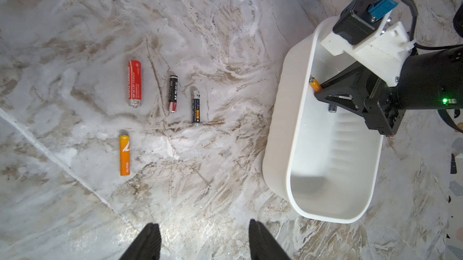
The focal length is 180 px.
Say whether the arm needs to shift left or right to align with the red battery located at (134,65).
left
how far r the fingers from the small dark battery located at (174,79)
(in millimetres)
169 mm
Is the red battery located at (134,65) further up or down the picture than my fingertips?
up
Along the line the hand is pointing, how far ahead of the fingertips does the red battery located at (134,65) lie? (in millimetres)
147 mm
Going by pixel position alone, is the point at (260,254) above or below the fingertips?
below
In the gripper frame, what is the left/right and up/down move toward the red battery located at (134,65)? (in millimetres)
left by 79 mm, then up by 58 mm
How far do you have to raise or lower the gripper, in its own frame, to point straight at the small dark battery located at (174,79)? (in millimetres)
up by 42 mm
